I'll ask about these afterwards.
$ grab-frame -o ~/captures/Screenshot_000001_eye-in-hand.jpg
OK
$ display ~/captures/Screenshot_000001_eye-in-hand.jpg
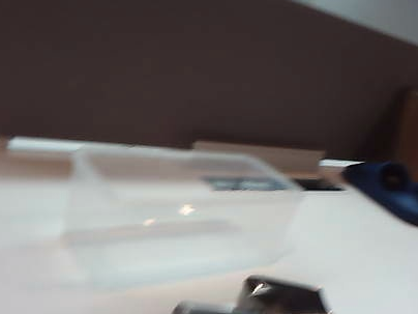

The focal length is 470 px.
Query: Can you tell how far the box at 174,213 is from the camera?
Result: 0.478 metres
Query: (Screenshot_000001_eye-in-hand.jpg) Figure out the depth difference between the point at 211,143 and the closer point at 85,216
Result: 0.363 metres
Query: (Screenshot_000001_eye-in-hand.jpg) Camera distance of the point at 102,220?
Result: 0.499 metres
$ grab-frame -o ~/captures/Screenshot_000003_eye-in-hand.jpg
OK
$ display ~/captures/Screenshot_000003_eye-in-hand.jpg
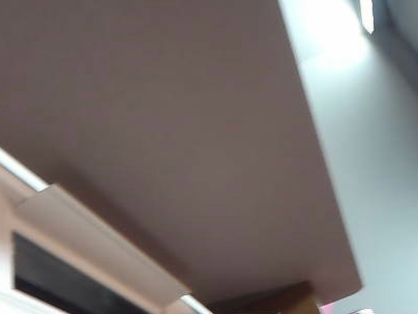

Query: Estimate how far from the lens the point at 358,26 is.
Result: 4.348 metres
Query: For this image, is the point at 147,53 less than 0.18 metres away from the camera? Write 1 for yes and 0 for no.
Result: 0
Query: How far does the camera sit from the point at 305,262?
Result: 0.829 metres
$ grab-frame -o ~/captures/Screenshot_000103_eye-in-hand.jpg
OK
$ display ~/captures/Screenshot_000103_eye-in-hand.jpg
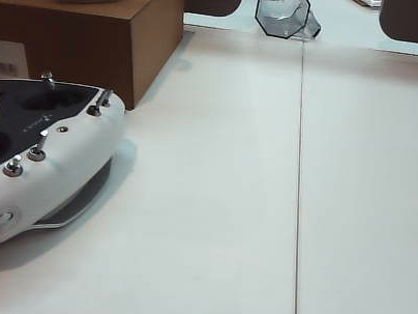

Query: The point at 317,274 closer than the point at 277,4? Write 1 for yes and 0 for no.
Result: 1
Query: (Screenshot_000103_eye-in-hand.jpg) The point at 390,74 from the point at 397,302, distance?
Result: 0.390 metres
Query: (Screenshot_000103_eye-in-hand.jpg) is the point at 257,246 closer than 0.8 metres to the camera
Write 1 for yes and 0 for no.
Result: 1
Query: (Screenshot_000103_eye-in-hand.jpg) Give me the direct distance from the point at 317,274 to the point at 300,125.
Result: 0.201 metres
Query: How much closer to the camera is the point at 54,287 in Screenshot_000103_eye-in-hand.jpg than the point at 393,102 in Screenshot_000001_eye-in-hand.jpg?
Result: 0.872 metres
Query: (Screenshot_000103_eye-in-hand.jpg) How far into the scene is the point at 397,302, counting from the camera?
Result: 0.289 metres
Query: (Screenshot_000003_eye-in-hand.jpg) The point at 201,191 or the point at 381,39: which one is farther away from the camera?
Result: The point at 381,39
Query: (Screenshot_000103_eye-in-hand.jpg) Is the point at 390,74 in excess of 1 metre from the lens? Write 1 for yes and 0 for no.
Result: 0
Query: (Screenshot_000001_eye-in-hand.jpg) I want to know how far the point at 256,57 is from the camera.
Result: 0.882 metres
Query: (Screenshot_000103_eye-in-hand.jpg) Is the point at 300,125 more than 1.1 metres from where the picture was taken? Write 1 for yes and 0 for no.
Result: 0
